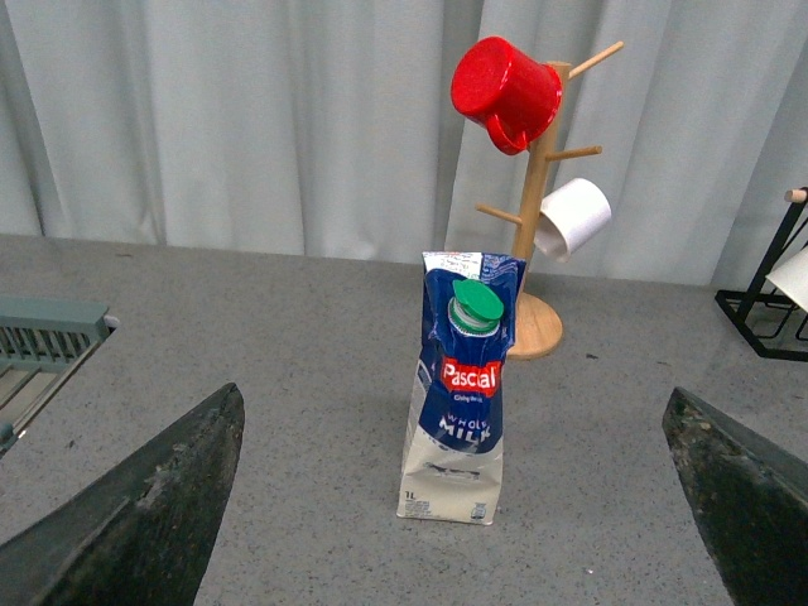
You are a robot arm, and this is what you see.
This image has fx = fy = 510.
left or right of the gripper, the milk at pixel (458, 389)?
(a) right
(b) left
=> a
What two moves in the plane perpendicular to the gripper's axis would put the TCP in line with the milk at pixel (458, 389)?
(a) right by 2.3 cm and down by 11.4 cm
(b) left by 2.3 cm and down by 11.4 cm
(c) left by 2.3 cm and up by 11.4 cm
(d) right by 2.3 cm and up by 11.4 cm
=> a
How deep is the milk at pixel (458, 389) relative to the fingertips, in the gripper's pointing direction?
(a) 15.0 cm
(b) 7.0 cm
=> a
